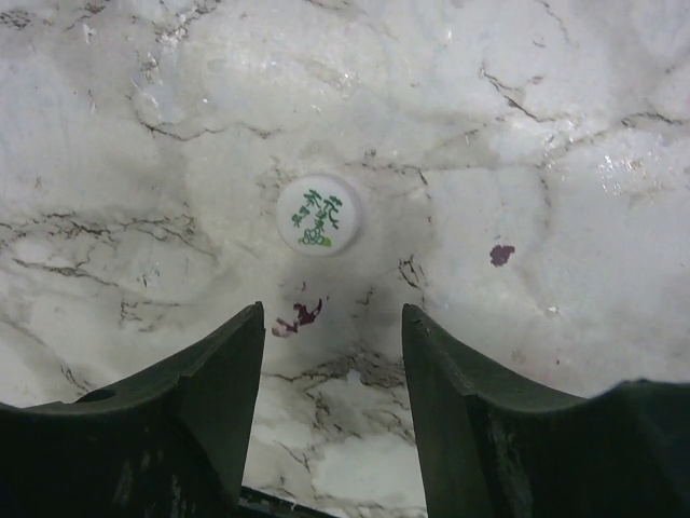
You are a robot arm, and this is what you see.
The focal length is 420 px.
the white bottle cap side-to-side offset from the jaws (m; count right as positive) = -0.005
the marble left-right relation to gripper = right
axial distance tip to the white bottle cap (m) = 0.037
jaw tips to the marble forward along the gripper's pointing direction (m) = 0.045
